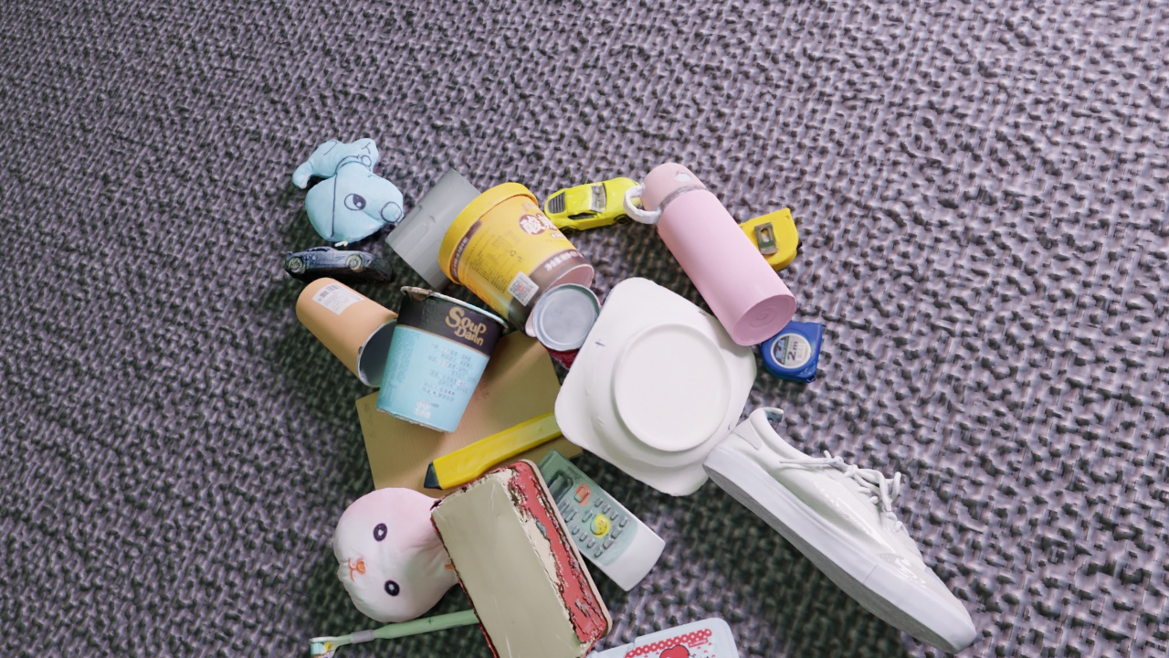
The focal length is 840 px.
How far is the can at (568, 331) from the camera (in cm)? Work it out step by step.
Edge pixels: (592, 290), (553, 358)
True span ≈ 7.4 cm
Span in pixels = √((592 − 553)² + (358 − 290)²) = 78 px
Distance from the camera = focal length × true span / span in pixels = 840 × 7.4 / 78 = 79.7 cm
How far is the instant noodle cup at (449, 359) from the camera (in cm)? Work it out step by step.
Edge pixels: (453, 298), (411, 423)
True span ≈ 12.7 cm
Span in pixels = √((453 − 411)² + (423 − 298)²) = 132 px
Distance from the camera = focal length × true span / span in pixels = 840 × 12.7 / 132 = 80.8 cm
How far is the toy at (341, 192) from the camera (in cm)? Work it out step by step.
Edge pixels: (326, 141), (369, 235)
True span ≈ 11.9 cm
Span in pixels = √((369 − 326)² + (235 − 141)²) = 103 px
Distance from the camera = focal length × true span / span in pixels = 840 × 11.9 / 103 = 97.0 cm
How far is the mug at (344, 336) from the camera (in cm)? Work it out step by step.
Edge pixels: (296, 301), (388, 352)
True span ≈ 11.0 cm
Span in pixels = √((388 − 296)² + (352 − 301)²) = 105 px
Distance from the camera = focal length × true span / span in pixels = 840 × 11.0 / 105 = 88.0 cm
